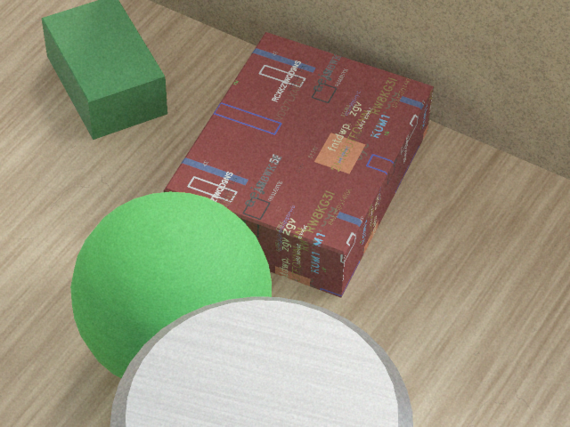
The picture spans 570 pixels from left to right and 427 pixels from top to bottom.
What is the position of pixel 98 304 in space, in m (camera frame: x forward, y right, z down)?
(0.460, -0.057, 0.028)

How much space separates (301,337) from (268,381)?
0.60 inches

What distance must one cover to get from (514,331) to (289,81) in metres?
0.122

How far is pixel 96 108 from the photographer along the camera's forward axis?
0.555 metres

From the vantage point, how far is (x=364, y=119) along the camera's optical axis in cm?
54.0

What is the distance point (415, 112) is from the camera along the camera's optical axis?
543 millimetres

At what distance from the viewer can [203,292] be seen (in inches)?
17.92

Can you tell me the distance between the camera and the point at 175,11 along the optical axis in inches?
24.03

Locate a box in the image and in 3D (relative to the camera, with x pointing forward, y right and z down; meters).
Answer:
[308,156], at (0.529, 0.008, -0.020)

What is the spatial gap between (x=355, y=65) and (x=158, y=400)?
221 mm

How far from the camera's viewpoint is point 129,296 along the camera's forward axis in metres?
0.454

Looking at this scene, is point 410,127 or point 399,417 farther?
point 410,127

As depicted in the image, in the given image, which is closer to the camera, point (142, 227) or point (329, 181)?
point (142, 227)

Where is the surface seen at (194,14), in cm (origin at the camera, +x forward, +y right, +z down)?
(60.6, -3.6, -7.9)

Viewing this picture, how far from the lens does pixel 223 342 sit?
0.380m

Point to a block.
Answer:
(105, 67)

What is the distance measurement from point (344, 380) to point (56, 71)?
0.255m

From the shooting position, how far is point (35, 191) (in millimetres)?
551

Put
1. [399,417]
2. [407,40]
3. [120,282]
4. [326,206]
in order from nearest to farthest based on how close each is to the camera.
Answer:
[399,417] < [120,282] < [326,206] < [407,40]
